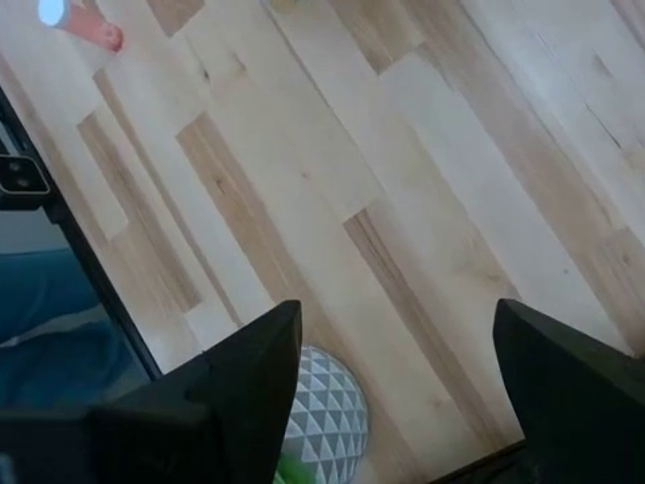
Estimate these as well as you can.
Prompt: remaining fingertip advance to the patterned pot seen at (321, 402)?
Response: Approximately 14 cm.

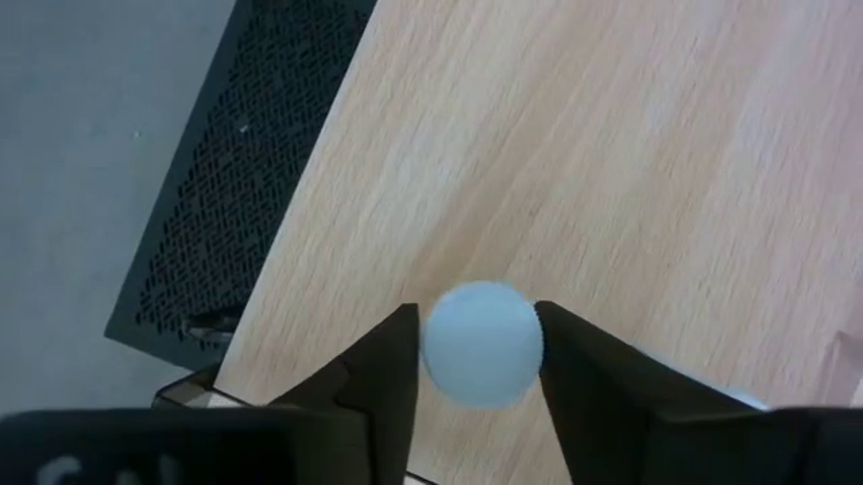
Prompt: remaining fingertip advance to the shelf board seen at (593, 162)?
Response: Approximately 6 cm.

